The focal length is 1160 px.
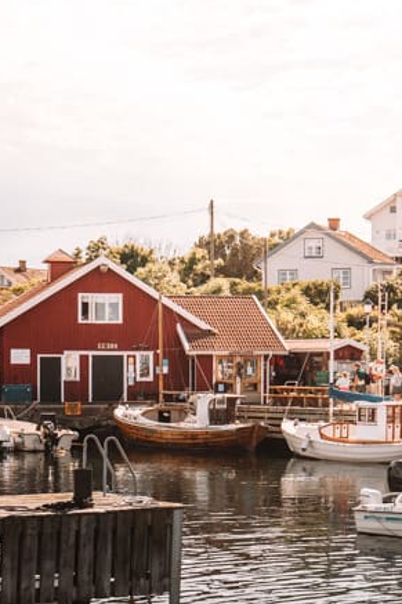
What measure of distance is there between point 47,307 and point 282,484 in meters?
30.4

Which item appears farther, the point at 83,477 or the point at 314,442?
the point at 314,442

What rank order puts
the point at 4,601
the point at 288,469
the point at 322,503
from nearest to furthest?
the point at 4,601
the point at 322,503
the point at 288,469

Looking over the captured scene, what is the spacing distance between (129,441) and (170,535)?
47.3 m

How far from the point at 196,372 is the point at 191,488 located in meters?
30.6

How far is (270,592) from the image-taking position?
23.0 metres

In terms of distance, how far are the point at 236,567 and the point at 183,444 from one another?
33060 mm

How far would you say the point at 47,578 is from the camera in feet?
50.5

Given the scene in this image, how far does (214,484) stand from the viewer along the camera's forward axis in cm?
4489

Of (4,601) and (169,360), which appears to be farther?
(169,360)

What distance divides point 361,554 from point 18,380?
152ft

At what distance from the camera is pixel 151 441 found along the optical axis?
60376mm

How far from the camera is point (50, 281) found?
77299 mm

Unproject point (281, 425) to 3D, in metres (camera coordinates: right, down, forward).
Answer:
(4.18, 6.43, 59.95)

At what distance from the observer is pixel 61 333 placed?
2826 inches

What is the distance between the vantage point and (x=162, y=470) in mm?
50836

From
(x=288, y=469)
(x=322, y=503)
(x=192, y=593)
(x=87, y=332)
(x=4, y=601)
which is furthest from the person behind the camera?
(x=87, y=332)

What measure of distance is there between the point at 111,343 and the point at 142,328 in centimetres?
221

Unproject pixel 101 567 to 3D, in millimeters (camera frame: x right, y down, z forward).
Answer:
(-1377, 3670, 15786)

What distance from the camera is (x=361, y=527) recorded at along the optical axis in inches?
1188

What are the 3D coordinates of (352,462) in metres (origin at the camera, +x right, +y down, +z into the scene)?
(7.13, 7.52, 53.74)

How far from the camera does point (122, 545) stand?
16.0 metres

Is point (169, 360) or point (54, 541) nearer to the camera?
point (54, 541)
